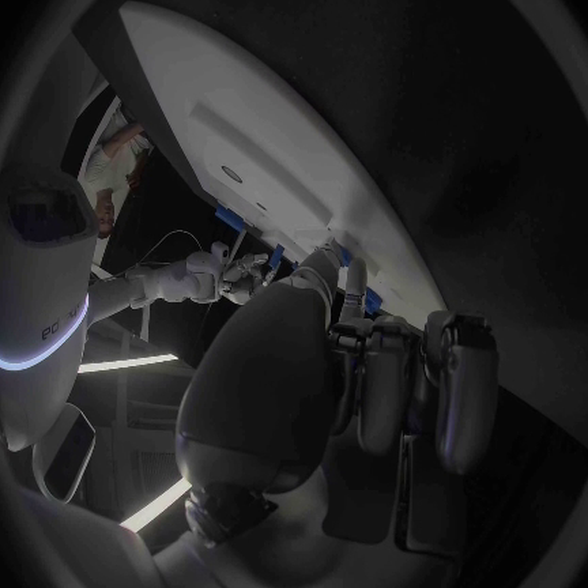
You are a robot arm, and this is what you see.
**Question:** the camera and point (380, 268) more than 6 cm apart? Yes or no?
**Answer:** yes

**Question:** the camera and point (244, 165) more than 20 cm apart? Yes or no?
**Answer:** no

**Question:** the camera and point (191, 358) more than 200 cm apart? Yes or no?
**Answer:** no

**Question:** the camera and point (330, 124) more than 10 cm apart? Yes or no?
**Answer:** no

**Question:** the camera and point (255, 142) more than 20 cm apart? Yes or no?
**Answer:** no

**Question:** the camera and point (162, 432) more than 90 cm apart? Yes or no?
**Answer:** yes

